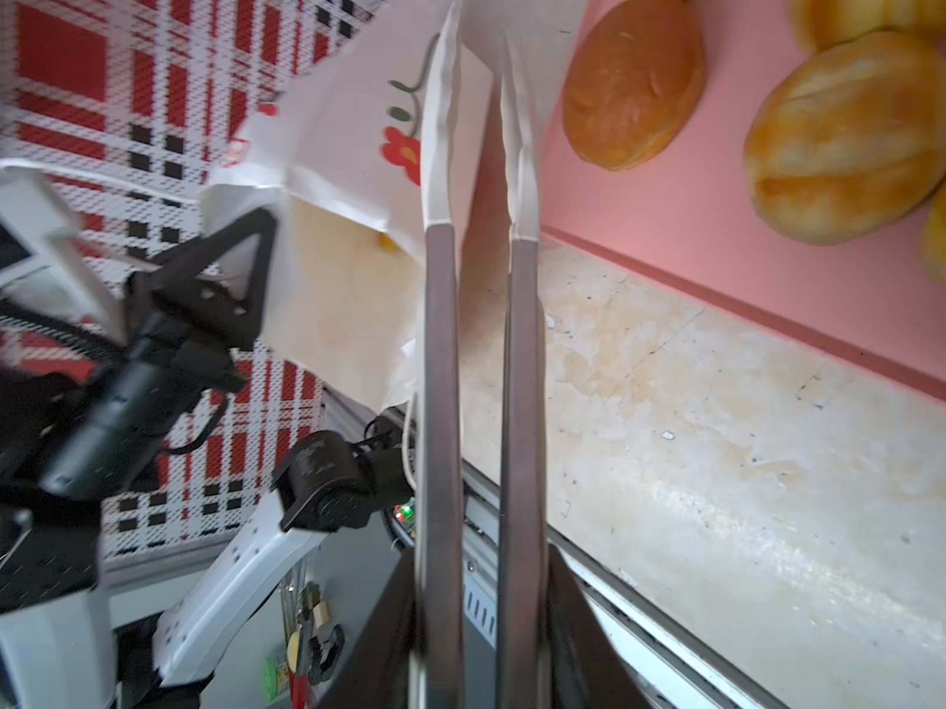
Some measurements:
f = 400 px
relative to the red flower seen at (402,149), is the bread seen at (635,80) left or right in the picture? Right.
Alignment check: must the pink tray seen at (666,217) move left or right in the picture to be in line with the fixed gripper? Left.
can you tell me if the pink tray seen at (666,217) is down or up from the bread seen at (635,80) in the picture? Down.
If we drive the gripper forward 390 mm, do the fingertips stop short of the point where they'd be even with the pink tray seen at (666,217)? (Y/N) N.
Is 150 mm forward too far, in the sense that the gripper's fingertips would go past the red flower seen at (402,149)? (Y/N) N.
